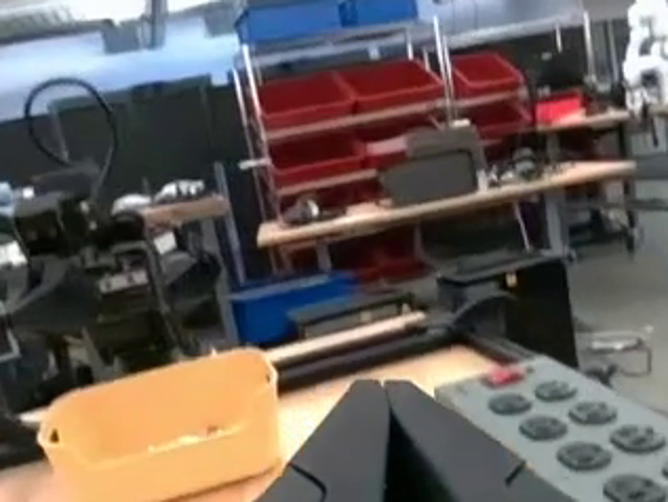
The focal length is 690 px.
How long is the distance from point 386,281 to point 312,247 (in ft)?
1.297

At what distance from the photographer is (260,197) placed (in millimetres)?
3904

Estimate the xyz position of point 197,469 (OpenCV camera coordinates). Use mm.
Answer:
(-112, 178, 545)

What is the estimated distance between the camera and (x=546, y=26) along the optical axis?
4517 millimetres

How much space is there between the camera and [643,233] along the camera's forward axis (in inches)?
187.26

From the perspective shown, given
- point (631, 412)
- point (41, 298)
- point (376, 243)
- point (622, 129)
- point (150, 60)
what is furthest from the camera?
point (150, 60)

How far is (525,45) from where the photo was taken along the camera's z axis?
14.824 ft

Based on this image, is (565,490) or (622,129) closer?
(565,490)

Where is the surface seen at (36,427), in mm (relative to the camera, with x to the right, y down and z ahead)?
(-309, 183, 692)

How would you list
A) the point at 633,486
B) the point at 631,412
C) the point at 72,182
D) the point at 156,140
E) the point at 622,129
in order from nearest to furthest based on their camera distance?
the point at 633,486, the point at 631,412, the point at 72,182, the point at 622,129, the point at 156,140

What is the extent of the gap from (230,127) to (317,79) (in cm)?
68.6

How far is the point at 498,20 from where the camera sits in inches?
181.86

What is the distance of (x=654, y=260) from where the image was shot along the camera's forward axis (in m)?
4.104

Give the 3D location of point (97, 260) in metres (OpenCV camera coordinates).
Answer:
(-0.202, 0.009, 0.580)

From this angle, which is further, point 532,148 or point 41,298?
point 532,148

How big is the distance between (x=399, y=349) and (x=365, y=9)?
323.7cm

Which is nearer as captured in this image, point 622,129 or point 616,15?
point 622,129

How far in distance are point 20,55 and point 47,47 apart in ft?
0.600

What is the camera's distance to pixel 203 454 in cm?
54.3

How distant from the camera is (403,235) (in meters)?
3.367

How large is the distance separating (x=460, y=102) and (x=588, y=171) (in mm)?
921

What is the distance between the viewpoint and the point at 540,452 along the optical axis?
17.46 inches

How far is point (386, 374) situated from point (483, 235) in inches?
103.45
